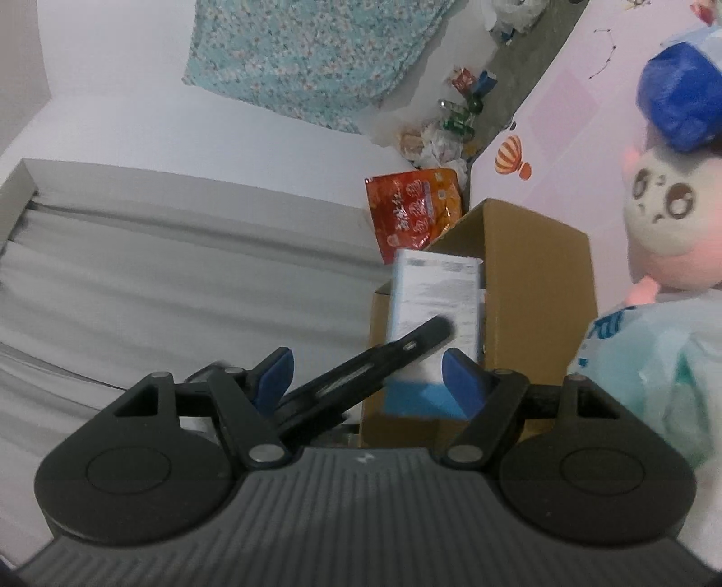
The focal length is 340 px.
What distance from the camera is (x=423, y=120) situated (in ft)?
5.780

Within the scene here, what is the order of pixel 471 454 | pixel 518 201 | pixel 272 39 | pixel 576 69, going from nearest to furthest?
pixel 471 454
pixel 576 69
pixel 518 201
pixel 272 39

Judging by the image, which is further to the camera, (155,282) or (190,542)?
(155,282)

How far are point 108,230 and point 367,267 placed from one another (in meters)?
1.415

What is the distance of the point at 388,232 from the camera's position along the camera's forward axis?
5.147ft

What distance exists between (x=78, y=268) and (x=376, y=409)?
169.2 cm

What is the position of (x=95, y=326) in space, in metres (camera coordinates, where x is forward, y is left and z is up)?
(1.230, 1.284, -0.229)

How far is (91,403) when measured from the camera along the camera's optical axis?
43.72 inches

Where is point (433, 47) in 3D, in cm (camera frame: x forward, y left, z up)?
(137.9, -34.0, 114.6)

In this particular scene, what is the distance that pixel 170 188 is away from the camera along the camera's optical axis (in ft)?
4.959

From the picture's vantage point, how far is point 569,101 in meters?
0.281

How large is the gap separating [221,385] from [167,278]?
162.7 cm

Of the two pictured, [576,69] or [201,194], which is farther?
[201,194]

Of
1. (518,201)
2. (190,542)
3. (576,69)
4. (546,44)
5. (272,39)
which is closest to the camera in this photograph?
(190,542)

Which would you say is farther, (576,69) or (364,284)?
(364,284)

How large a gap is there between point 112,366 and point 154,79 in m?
1.580

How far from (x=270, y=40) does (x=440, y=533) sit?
190.2 cm

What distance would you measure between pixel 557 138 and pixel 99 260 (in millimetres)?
1858

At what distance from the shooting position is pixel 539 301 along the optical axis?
0.244m

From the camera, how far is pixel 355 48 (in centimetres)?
142.0

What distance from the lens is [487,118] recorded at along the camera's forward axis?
138.7 cm

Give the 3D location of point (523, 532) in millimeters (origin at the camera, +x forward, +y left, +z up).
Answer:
(35, -23, -37)

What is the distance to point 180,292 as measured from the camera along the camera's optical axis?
4.715 ft
